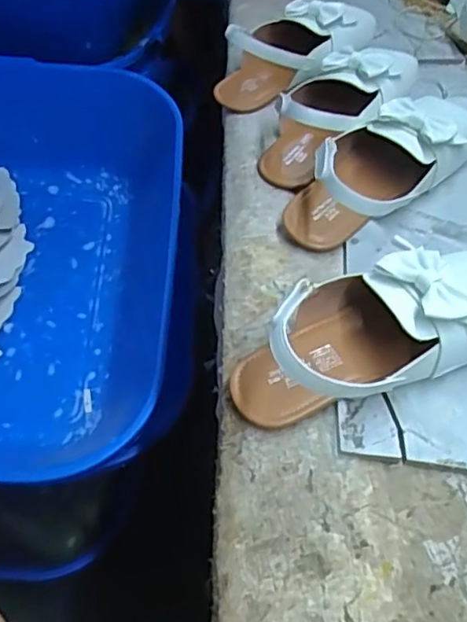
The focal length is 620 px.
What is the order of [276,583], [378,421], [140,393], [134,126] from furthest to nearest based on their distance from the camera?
[134,126], [140,393], [378,421], [276,583]

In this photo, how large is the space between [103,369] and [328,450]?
507 millimetres

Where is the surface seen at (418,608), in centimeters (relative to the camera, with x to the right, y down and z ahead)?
(9.9, 15.6, 33.8)

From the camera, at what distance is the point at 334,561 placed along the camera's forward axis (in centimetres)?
35.2

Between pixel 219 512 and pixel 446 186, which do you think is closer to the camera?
pixel 219 512

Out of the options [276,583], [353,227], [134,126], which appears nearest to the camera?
[276,583]

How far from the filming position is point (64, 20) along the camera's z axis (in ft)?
2.884

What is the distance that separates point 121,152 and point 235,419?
667mm

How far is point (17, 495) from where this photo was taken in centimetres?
87.6

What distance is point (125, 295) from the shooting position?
897 millimetres

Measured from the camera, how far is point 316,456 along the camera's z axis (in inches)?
15.24

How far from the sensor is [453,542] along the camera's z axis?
35.9 cm

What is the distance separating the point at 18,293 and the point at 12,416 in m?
0.177

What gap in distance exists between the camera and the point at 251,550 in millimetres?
355

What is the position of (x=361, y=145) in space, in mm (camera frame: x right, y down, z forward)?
(114, -147, 533)

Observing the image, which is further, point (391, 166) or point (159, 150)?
point (159, 150)

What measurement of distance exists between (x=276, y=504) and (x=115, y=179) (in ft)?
2.312

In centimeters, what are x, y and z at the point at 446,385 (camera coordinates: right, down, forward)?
(14.2, 4.9, 40.9)

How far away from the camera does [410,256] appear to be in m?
0.404

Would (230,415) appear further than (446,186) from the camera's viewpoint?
No

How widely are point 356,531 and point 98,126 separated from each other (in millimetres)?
765

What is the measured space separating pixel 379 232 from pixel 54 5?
0.628 m

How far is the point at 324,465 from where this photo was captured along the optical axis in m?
0.384
